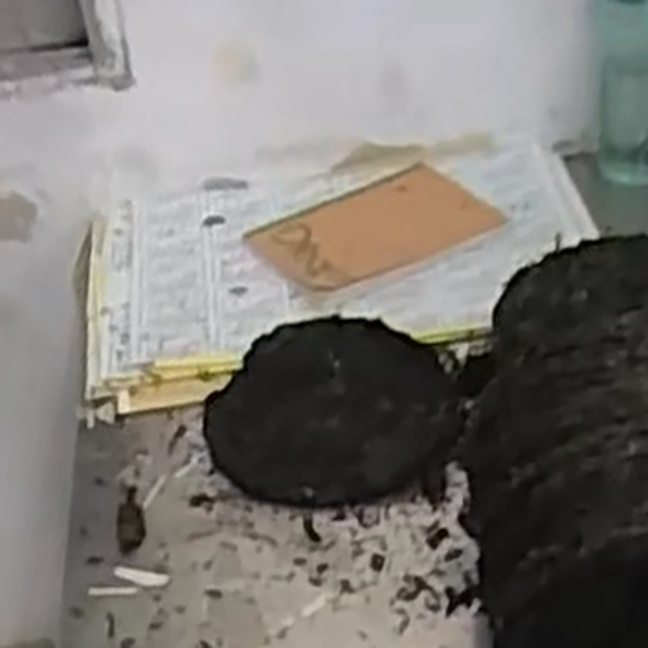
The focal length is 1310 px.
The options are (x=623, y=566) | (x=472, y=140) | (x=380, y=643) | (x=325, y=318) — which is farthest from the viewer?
(x=472, y=140)

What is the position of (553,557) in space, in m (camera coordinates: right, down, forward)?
(0.117, 0.119, 0.661)

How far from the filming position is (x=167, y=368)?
1.079 m

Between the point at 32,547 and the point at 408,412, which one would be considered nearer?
the point at 408,412

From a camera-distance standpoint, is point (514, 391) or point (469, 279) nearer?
point (514, 391)

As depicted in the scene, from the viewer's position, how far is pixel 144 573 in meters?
0.915

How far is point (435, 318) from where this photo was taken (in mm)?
1140

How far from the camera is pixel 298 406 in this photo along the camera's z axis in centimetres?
100.7

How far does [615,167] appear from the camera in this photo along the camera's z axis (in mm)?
1360

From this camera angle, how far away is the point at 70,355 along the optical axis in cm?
134.2

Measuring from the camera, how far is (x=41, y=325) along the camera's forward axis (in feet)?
4.382

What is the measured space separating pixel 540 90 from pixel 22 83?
500 mm

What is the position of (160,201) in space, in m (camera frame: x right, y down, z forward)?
(-0.158, -0.119, 1.286)

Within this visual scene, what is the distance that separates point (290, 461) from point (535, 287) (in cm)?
23.1

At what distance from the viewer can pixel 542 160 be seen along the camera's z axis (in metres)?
1.362

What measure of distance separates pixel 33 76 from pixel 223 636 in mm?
605

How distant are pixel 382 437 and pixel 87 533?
23.2 cm

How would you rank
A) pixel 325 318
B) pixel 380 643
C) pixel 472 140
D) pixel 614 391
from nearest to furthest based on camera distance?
pixel 614 391 → pixel 380 643 → pixel 325 318 → pixel 472 140

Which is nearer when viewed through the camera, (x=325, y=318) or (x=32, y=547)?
(x=325, y=318)

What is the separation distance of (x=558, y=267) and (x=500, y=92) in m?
0.331

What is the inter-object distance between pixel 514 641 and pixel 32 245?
78.3cm

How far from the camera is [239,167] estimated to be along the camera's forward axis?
1.317 meters

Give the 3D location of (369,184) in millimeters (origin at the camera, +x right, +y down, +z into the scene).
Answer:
(45, -137, 1303)
